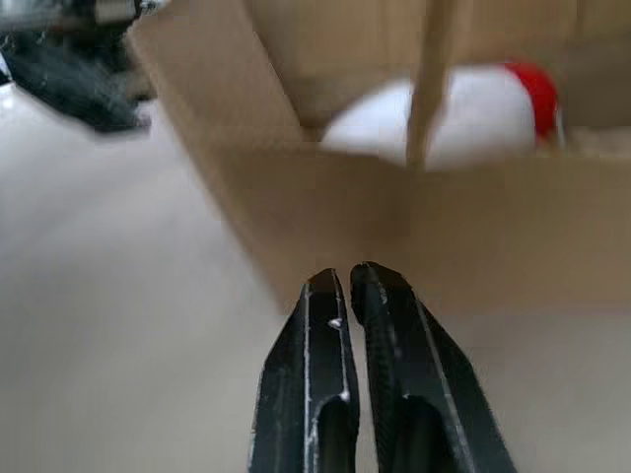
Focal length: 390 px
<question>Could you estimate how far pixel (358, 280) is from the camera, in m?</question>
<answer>0.087</answer>
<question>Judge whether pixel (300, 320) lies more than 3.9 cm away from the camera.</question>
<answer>yes</answer>
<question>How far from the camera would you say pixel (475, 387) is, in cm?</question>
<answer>6.2</answer>
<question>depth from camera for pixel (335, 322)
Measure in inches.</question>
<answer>2.8</answer>
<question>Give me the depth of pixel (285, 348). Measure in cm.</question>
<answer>6.7</answer>
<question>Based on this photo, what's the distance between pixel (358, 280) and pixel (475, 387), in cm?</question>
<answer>3.3</answer>
